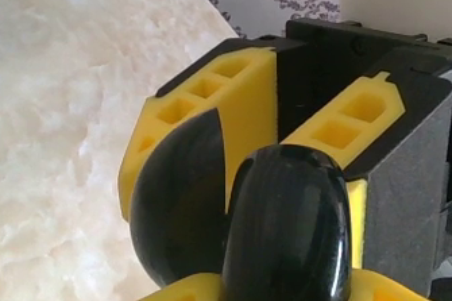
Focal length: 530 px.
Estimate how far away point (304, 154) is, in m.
0.088
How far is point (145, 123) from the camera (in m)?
0.151
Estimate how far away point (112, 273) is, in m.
0.360
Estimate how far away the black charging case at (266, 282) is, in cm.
8.0
